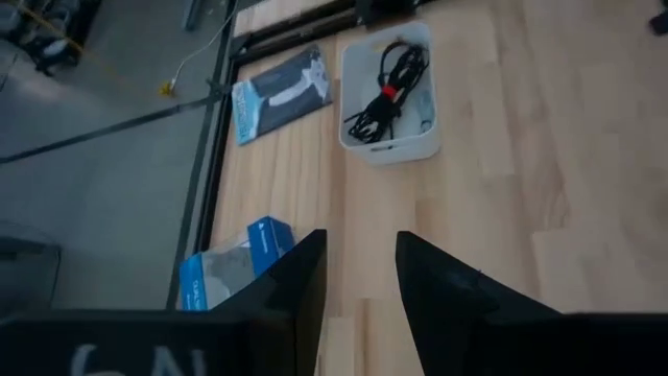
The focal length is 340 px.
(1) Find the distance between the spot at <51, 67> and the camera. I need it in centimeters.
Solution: Approximately 328.4 centimeters.
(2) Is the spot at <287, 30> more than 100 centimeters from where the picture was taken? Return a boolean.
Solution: False
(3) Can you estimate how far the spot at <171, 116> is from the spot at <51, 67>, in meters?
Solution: About 2.116 meters apart.
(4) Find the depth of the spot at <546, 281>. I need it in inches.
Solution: Its depth is about 15.5 inches.
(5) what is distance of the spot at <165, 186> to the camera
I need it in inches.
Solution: Around 80.0 inches.
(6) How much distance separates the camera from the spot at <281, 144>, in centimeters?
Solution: That's 63.8 centimeters.
